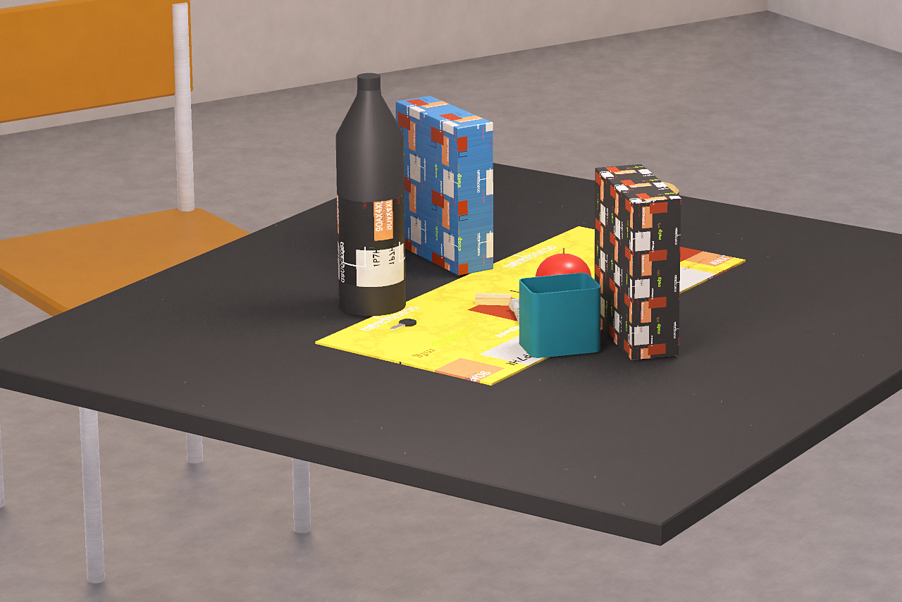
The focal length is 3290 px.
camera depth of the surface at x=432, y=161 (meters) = 4.45
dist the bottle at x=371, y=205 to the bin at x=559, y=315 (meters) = 0.30
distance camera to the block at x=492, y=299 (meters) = 4.32
